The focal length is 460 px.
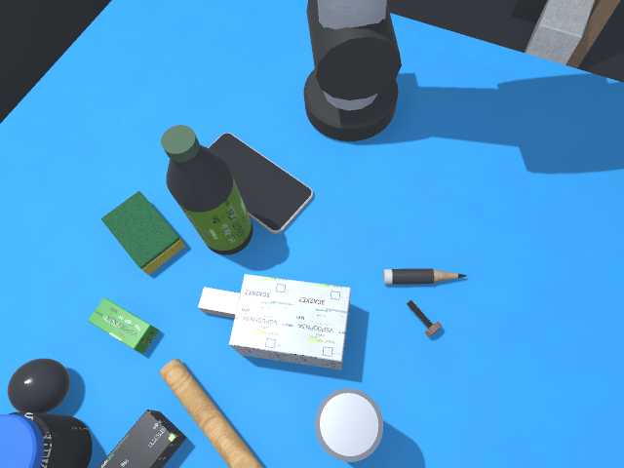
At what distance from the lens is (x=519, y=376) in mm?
489

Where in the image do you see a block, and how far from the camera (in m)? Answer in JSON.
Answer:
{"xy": [218, 302], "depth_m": 0.517}

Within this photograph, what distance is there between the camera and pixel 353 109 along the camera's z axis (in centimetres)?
59.8

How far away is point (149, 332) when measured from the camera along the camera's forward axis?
51.2cm

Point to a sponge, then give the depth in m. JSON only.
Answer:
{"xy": [143, 233], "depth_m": 0.551}

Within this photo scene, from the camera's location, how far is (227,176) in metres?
0.45

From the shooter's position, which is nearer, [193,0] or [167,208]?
[167,208]

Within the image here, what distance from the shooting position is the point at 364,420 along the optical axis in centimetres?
35.6

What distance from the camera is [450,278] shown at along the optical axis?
0.53 m

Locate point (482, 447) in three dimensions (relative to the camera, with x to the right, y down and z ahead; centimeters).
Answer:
(17.0, 21.3, 46.4)

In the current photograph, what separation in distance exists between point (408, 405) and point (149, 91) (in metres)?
0.55

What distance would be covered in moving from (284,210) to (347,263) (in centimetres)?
10.4

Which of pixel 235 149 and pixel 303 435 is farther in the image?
pixel 235 149

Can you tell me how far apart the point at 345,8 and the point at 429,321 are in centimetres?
33.7

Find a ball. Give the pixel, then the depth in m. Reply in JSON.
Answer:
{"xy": [39, 386], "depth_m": 0.461}

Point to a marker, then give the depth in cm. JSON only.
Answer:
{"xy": [417, 276], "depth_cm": 52.2}

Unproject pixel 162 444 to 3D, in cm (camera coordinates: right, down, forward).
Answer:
(-14.4, 20.3, 44.7)

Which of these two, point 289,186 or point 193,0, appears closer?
point 289,186

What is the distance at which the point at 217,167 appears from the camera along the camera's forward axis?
438 millimetres

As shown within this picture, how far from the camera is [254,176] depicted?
59.7 cm

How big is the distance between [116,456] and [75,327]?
16.5 cm
